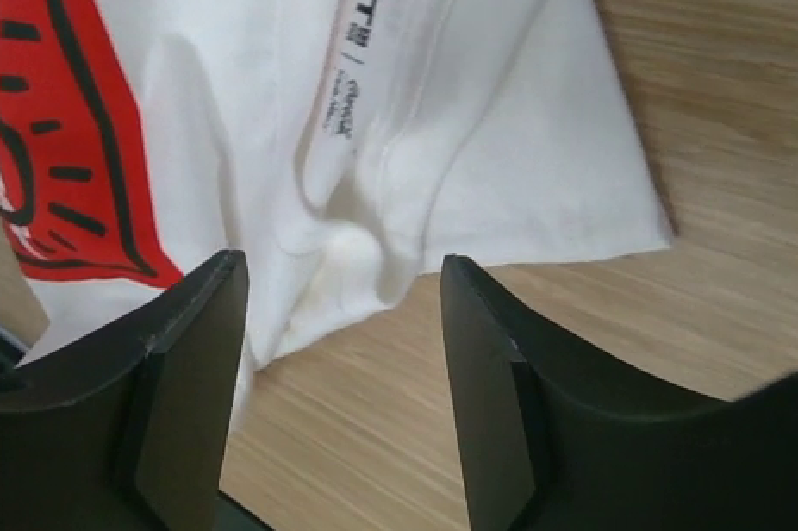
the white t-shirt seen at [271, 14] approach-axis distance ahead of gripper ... 10.7cm
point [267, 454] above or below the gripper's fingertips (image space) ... below
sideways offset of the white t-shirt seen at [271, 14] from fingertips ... left: 2.5cm
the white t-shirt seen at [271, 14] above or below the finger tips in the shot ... above
